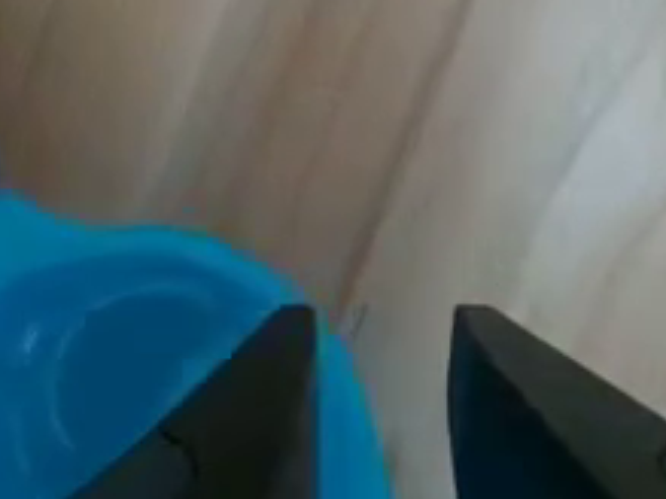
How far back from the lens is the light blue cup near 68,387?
Around 135 mm
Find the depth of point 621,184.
Around 149 mm
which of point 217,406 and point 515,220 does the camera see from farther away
Point 515,220
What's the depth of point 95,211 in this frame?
Around 150 mm
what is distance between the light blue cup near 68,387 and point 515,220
Around 69 mm
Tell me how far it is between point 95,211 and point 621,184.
Around 79 mm
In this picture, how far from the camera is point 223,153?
Around 149 mm
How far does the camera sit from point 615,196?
Around 149 mm
